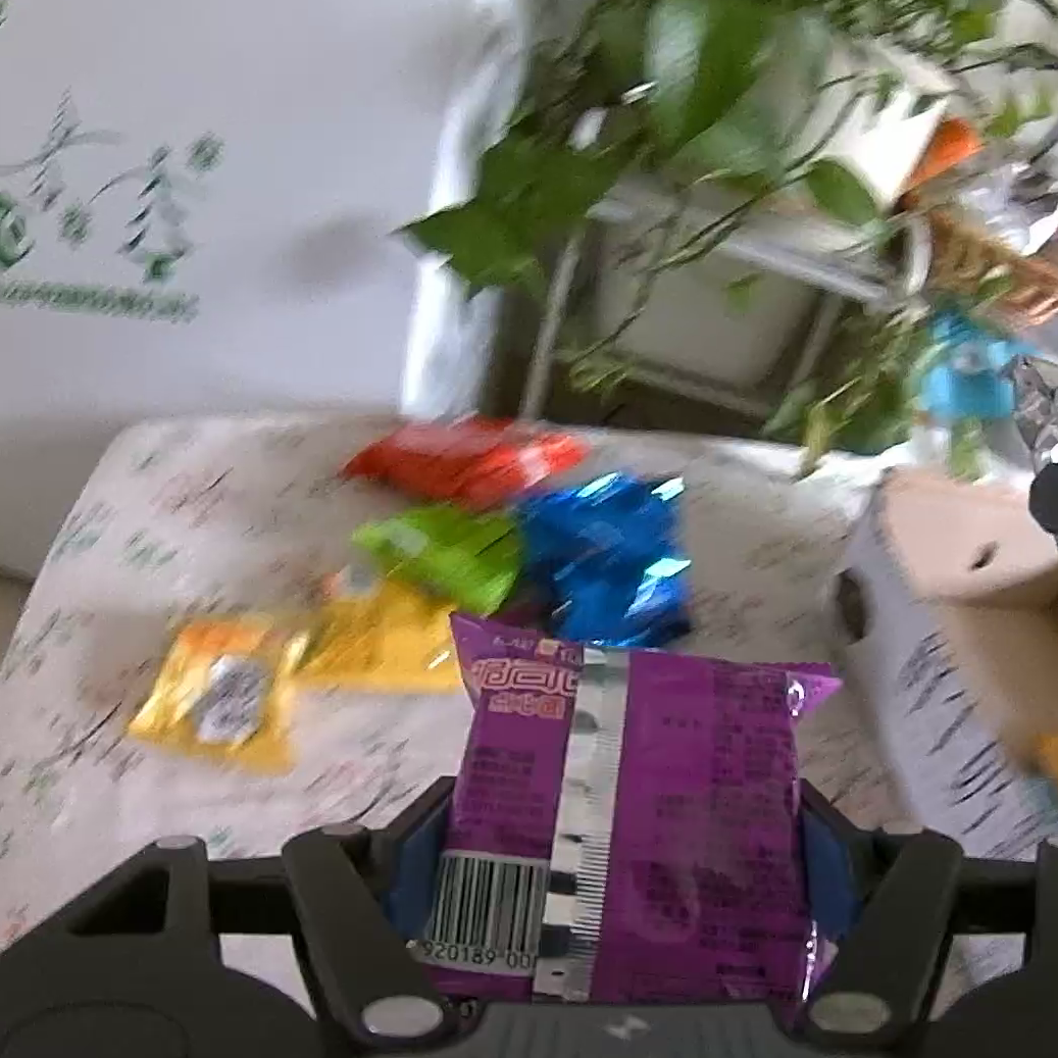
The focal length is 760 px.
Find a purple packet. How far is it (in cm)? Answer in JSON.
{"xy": [620, 851], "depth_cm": 12.0}
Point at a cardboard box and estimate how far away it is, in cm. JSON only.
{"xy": [1005, 675], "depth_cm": 39.2}
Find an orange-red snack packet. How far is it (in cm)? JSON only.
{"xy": [479, 463], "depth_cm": 35.8}
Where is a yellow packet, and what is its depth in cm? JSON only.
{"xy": [223, 690], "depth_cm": 25.3}
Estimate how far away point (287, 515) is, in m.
0.360
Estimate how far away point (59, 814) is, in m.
0.208
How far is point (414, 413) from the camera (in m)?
0.458
